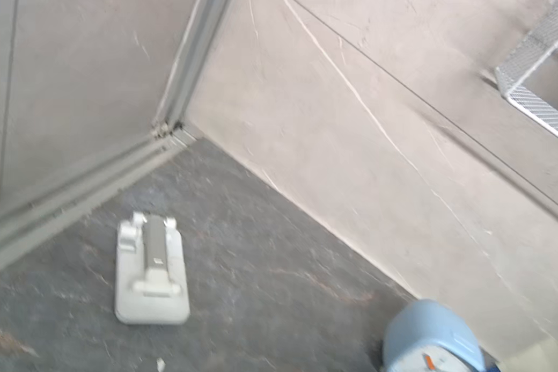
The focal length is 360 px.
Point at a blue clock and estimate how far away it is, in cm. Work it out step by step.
Position in the image: (431, 347)
Edge pixels: (383, 369), (468, 327)
Apparent size = √((468 − 383)² + (369 − 327)²) = 95 px
True size ≈ 10.3 cm
Distance = focal length × true size ÷ apparent size = 360 × 10.3 ÷ 95 = 39.0 cm
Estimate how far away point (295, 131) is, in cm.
57.1
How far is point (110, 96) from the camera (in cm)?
44.2
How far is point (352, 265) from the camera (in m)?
0.55
